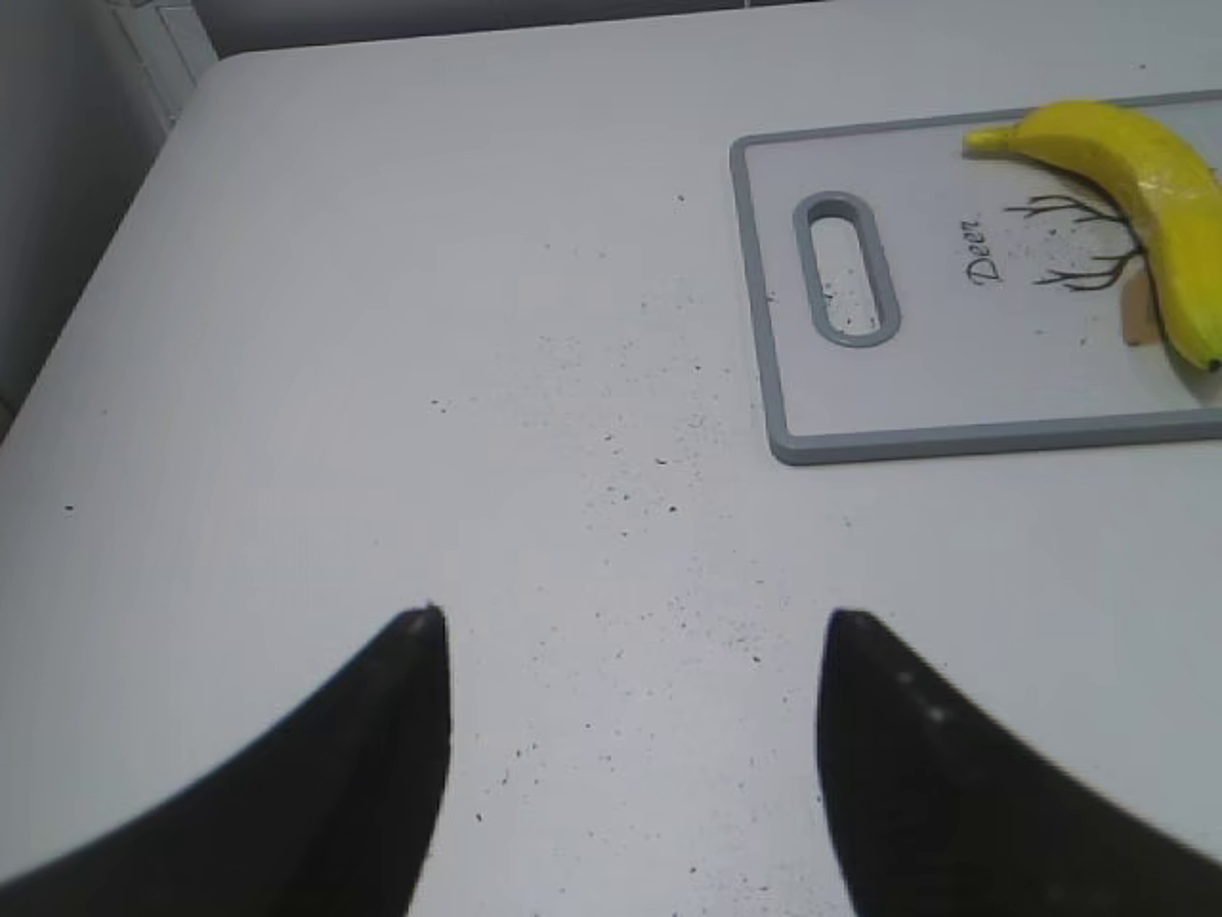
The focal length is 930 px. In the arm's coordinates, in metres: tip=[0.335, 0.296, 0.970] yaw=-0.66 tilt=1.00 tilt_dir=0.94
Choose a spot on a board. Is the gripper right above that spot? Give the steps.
Board: pixel (955, 436)
Spot straight below the gripper: below the image
Gap right in the image ≈ 0.128 m
Gap up in the image ≈ 0.189 m
Image right, in the arm's axes = (cos(yaw), sin(yaw)) = (cos(-0.66), sin(-0.66)) = (0.790, -0.613)
Image up, in the arm's axes = (-sin(yaw), cos(yaw)) = (0.613, 0.790)
Move = gap right × image right + gap up × image up = 0.128 × (0.790, -0.613) + 0.189 × (0.613, 0.790) = (0.217, 0.071) m
Target = tip + move = (0.335, 0.296) + (0.217, 0.071) = (0.552, 0.367) m
Length of the move = √(0.217² + 0.071²) = 0.228 m
Lined up (within 0.02 m)? 0.228 ≥ 0.02, so no
